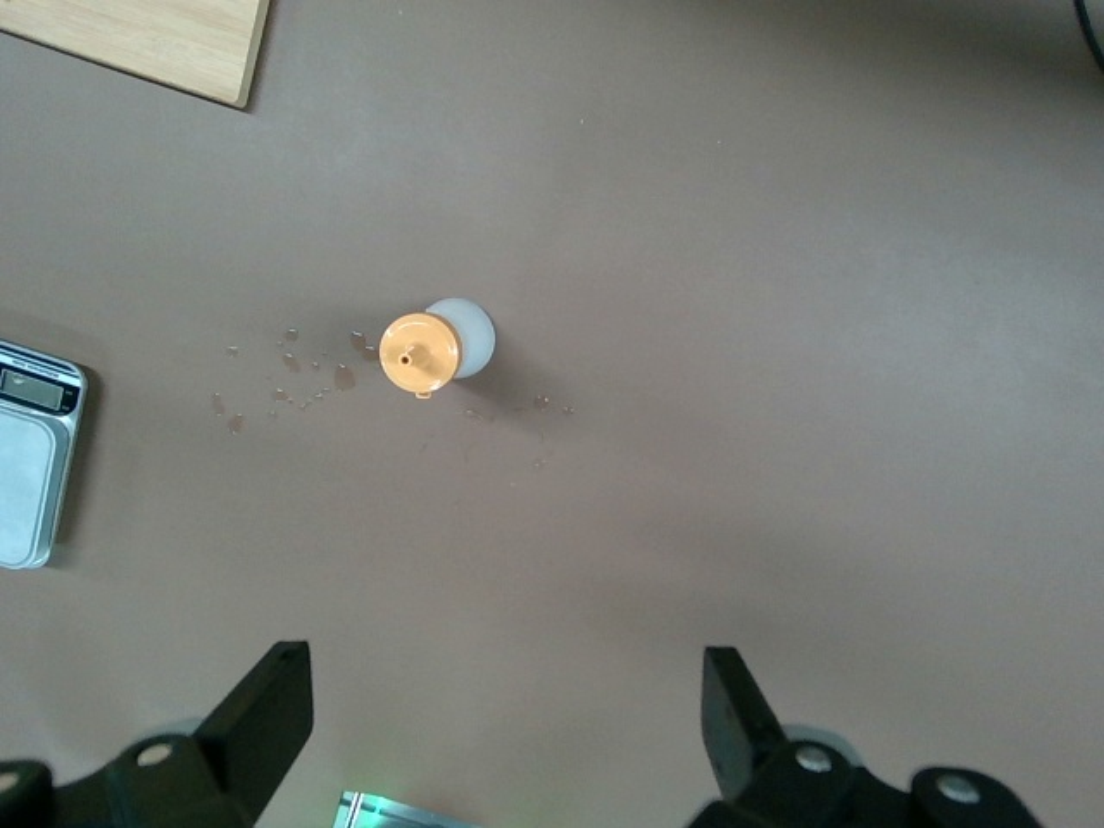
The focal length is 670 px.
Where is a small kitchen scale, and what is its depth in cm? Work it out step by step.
Pixel: (43, 387)
Edges: (43, 354), (43, 564)
Size in pixels = 564 - 354 = 210 px
True size ≈ 19.6 cm
Depth = focal length * true size / size in pixels = 670 * 19.6 / 210 = 62.5 cm
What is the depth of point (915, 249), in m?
0.584
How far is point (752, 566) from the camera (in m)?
0.638
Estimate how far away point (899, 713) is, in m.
0.664
